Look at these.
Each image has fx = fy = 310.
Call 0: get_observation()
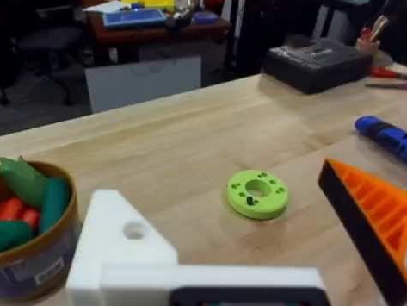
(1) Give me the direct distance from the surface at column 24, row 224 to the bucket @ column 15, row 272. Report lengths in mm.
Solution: Approximately 48mm
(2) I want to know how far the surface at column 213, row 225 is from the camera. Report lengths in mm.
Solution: Approximately 432mm
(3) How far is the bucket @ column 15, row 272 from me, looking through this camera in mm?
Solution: Approximately 277mm
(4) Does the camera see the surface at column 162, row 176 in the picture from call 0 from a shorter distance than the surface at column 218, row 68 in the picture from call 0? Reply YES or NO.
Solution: YES
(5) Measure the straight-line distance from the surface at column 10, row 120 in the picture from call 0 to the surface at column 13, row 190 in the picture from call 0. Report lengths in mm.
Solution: Approximately 2208mm
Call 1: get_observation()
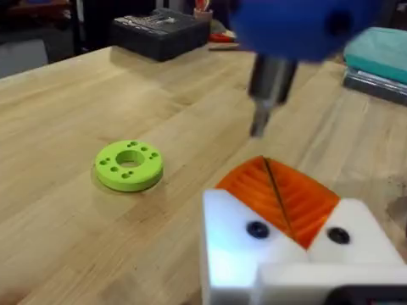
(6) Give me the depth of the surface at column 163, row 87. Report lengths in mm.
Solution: Approximately 630mm
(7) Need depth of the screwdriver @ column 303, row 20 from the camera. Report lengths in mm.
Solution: Approximately 71mm
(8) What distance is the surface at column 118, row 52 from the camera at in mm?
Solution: Approximately 744mm
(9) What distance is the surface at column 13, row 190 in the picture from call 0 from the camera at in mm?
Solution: Approximately 343mm
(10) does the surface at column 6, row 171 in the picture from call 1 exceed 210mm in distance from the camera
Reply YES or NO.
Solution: YES
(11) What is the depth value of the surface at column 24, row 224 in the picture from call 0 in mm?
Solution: Approximately 304mm
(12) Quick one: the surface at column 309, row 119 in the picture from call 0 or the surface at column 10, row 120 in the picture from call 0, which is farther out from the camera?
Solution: The surface at column 10, row 120 in the picture from call 0
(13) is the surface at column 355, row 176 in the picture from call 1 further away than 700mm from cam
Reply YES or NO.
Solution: NO
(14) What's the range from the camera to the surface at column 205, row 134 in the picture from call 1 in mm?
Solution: Approximately 516mm
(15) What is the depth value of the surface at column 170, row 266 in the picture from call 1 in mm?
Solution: Approximately 313mm
